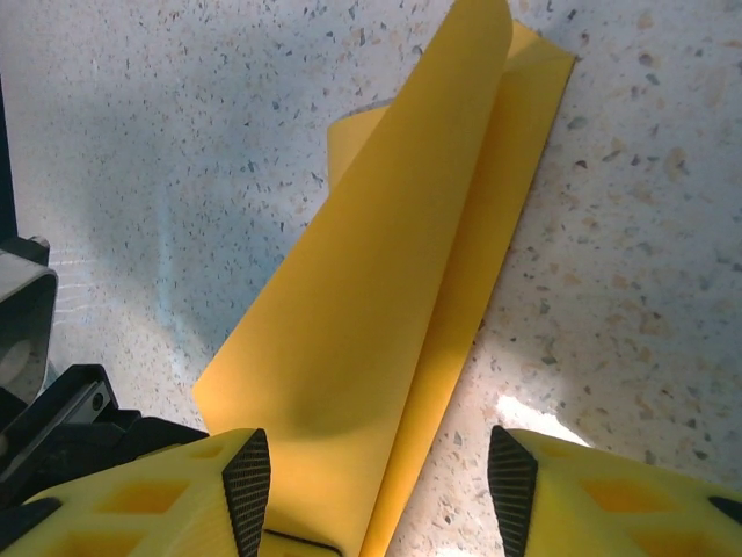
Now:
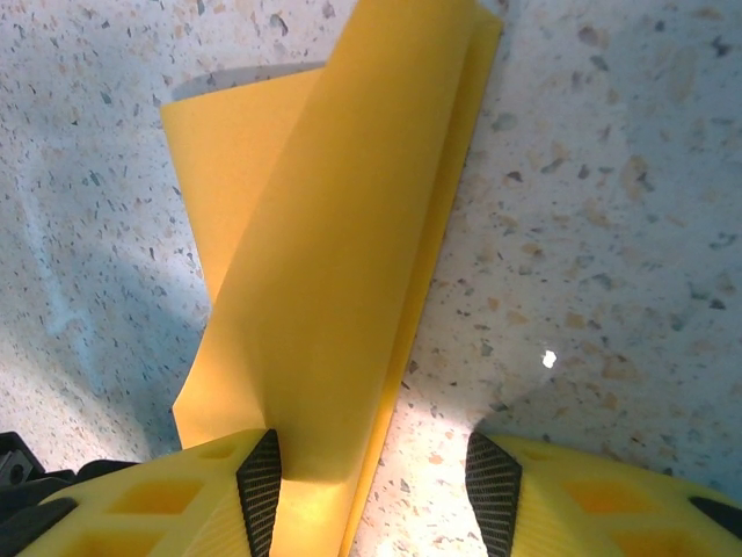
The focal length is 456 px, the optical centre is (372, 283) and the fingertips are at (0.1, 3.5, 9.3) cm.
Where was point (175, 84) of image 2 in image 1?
[331, 94]
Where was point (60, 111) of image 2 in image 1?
[238, 116]
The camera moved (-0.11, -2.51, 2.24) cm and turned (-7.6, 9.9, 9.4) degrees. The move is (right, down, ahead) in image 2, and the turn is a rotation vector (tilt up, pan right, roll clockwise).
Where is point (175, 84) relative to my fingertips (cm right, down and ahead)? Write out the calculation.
Match in image 1: (331, 94)
Lens distortion: small
Corrected for the turn = (331, 94) rotated by (7.6, -9.9, -9.4) degrees = (205, 27)
Shift in y = 27 - 84 = -57 px
Pixels from centre = 27 - 283 = -256 px
Depth = (focal length · move down - pixels from centre · move ahead) / shift = (456 · (-2.51) - (-256) · 2.24) / (-57) = (-1144.56 - (-573.44)) / (-57) = -571.12 / (-57) = 10.0 cm
Right of the camera = (x - centre x) · depth / focal length = (175 - 372) · 10.0 / 456 = -4.3 cm
Down from the camera = (y - centre y) · depth / focal length = (84 - 283) · 10.0 / 456 = -4.4 cm
Offset = (right, down, depth) - fingertips = (-4.3, -4.4, 10.0) - (0.1, 3.5, 9.3) = (-4.4, -7.9, 0.7) cm
Between the fingers? no
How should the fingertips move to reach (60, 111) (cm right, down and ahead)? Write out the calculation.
Match in image 1: (238, 116)
Lens distortion: small
Corrected for the turn = (238, 116) rotated by (7.6, -9.9, -9.4) degrees = (100, 62)
Shift in y = 62 - 111 = -49 px
Pixels from centre = 62 - 283 = -221 px
Depth = (focal length · move down - pixels from centre · move ahead) / shift = (456 · (-2.51) - (-221) · 2.24) / (-49) = (-1144.56 - (-495.04)) / (-49) = -649.52 / (-49) = 13.3 cm
Right of the camera ≈ -9.3 cm
Down from the camera ≈ -5.0 cm
Offset = (right, down, depth) - fingertips = (-9.3, -5.0, 13.3) - (0.1, 3.5, 9.3) = (-9.4, -8.5, 4.0) cm
Between the fingers? no
